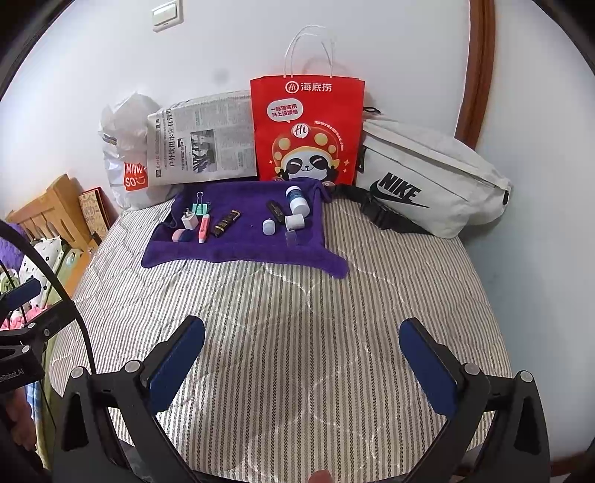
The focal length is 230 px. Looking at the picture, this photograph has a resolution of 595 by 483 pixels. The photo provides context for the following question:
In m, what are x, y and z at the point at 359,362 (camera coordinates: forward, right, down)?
(0.272, 0.076, 0.146)

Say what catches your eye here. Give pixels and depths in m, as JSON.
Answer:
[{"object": "purple cloth", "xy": [245, 249], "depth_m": 0.370}]

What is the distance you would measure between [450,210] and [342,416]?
0.40m

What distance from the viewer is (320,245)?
0.36 meters

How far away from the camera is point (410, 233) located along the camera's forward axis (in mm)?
441

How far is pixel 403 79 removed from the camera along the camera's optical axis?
393mm

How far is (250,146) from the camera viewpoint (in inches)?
18.11

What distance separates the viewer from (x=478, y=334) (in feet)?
0.93

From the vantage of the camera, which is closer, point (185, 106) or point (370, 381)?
point (370, 381)

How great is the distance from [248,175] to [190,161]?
0.482 feet

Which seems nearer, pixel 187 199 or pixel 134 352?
pixel 134 352

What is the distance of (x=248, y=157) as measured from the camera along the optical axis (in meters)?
0.47

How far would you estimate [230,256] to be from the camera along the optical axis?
38.0 centimetres

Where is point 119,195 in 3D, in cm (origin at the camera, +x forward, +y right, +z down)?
(47.3, -51.4, -16.1)

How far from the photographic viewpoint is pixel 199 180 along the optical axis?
48.3cm

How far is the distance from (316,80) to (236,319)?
452 mm

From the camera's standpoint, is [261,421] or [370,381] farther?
[370,381]

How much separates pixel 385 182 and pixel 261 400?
0.46 metres
